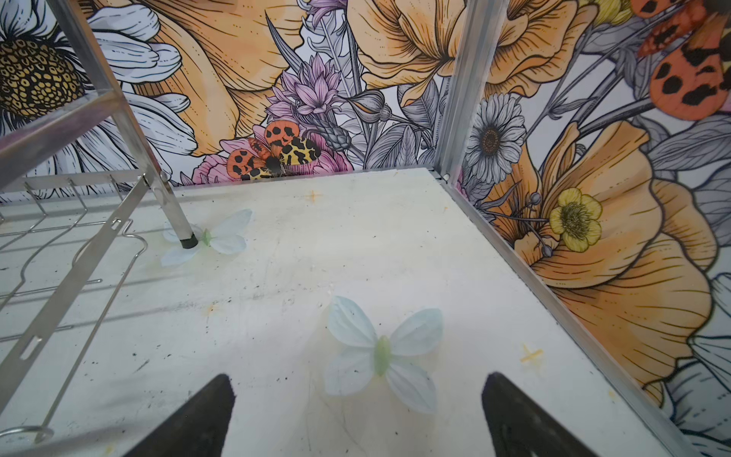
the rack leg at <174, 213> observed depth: 10.6 inches.
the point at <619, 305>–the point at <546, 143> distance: 7.1 inches.
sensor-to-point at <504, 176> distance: 14.7 inches.
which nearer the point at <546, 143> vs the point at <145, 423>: The point at <145, 423>.
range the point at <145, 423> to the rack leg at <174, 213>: 7.0 inches.
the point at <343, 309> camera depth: 9.5 inches.
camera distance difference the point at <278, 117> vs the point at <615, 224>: 5.7 inches.
